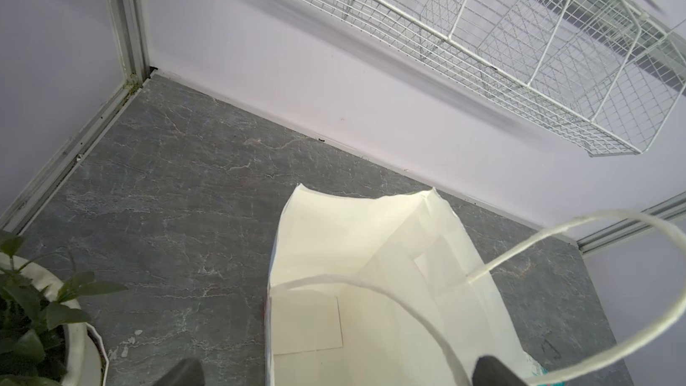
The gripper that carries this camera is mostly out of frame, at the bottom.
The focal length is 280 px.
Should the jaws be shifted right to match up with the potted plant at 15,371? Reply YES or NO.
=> NO.
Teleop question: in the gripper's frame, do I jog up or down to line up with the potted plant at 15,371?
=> down
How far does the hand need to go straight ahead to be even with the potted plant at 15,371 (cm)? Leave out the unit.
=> 5.9
